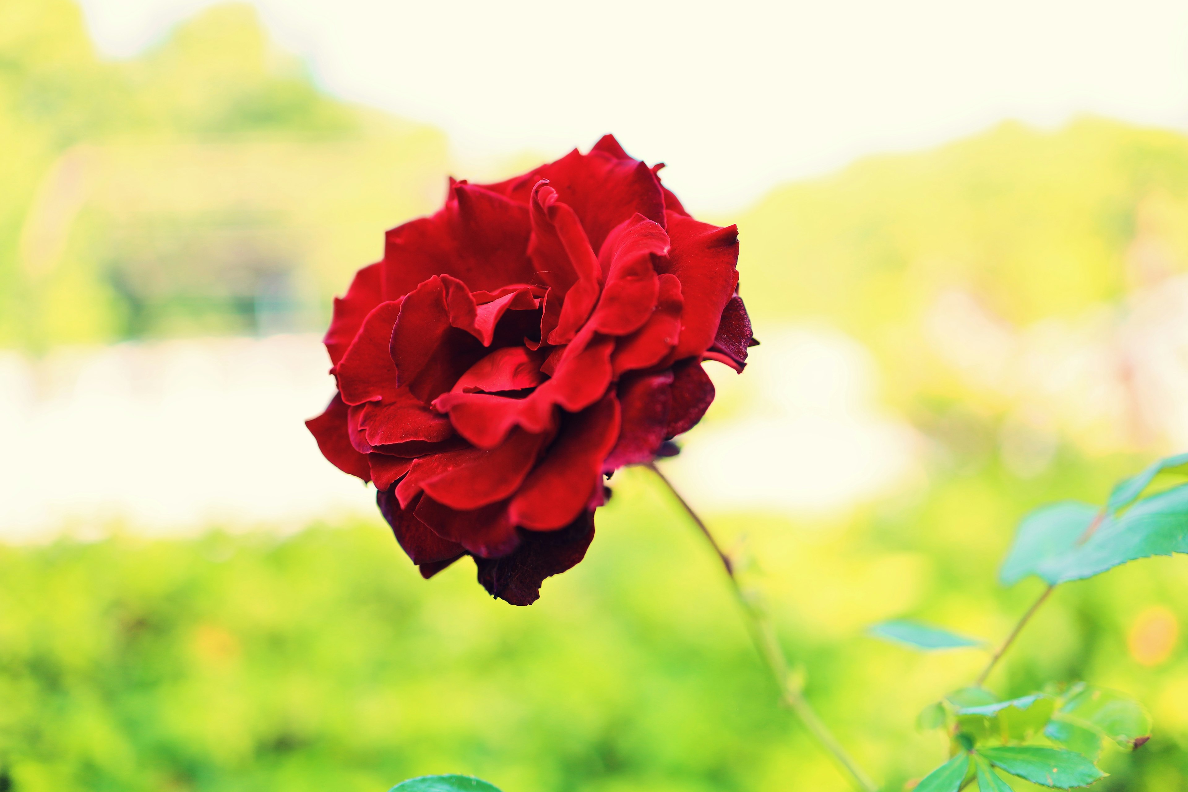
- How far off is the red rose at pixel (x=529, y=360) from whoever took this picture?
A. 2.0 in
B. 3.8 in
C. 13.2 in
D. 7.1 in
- D
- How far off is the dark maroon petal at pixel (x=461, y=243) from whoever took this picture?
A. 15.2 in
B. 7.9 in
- B
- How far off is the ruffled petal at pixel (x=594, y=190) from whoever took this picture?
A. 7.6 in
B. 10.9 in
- A
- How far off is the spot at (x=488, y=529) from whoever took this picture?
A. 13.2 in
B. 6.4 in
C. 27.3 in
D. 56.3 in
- B
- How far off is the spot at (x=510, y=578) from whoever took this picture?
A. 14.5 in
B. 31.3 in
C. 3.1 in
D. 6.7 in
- D
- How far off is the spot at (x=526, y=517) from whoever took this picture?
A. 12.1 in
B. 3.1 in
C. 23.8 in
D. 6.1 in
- D
